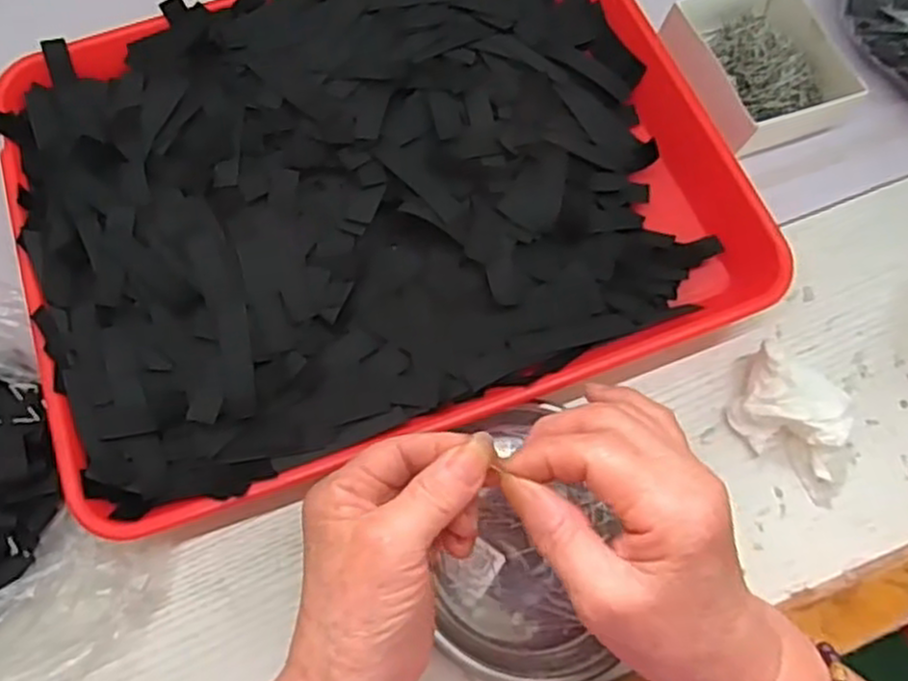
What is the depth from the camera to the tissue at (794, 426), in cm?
39.2
